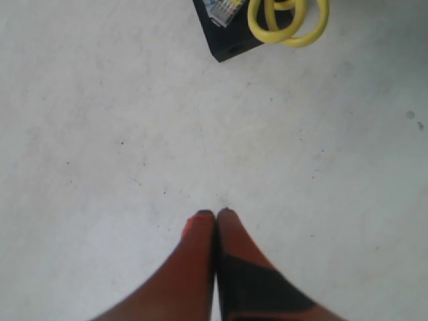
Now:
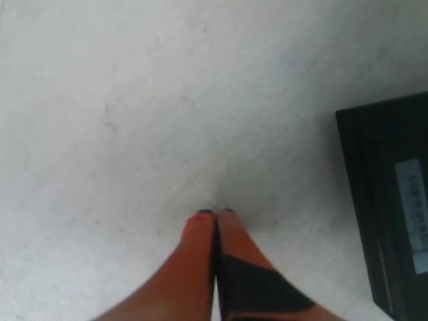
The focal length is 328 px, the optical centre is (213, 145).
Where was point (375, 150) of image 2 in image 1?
out of view
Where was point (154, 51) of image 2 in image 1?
out of view
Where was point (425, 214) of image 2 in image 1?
out of view
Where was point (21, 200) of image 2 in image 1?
[37, 41]
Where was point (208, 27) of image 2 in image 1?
out of view
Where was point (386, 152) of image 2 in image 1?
out of view
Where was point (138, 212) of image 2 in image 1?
[87, 36]
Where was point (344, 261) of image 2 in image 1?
[196, 40]
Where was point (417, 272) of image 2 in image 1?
[208, 17]
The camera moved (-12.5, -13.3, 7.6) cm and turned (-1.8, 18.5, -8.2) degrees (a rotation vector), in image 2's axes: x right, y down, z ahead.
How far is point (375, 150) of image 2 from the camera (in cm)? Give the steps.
Same point in image 1: out of view, so can't triangulate
Estimated depth ≈ 11.4 cm
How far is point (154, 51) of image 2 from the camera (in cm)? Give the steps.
Same point in image 1: out of view, so can't triangulate
Estimated depth ≈ 12.7 cm
